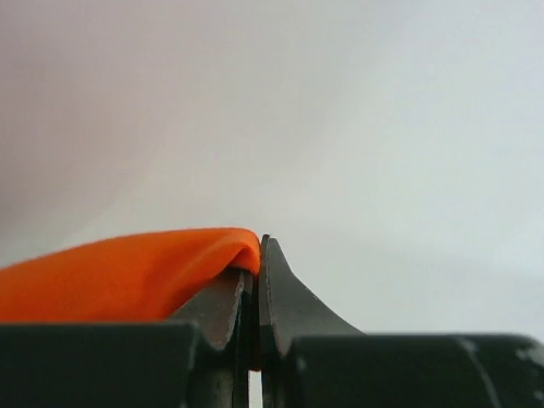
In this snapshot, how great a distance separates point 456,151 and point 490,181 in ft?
0.168

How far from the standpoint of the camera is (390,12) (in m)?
0.211

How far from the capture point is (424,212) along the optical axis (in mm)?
345

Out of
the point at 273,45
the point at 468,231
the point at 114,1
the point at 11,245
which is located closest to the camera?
the point at 114,1

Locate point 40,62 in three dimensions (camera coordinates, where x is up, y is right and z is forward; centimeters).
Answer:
(7.4, -12.1, 21.7)

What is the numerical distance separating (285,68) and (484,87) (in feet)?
0.402

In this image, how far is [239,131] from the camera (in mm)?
257

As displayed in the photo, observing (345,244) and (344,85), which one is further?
(345,244)

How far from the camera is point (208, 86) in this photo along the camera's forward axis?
0.232 m

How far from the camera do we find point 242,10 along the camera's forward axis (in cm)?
20.1

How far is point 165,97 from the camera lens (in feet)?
0.776

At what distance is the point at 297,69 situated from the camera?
0.754ft

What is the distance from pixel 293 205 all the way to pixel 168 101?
0.403 feet

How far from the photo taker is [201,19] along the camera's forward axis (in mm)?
203

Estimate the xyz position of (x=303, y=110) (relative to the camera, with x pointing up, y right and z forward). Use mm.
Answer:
(55, 18, 251)

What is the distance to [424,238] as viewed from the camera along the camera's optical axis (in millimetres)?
376

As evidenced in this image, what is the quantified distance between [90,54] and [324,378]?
226 millimetres

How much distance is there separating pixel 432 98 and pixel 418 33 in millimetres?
47

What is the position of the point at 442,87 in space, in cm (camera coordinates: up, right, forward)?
(6.9, 10.0, 25.1)

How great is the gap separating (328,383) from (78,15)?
0.220 metres

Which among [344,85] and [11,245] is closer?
[344,85]

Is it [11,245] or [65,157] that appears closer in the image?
[65,157]

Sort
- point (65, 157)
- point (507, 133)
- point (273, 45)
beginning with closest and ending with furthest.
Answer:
1. point (273, 45)
2. point (65, 157)
3. point (507, 133)
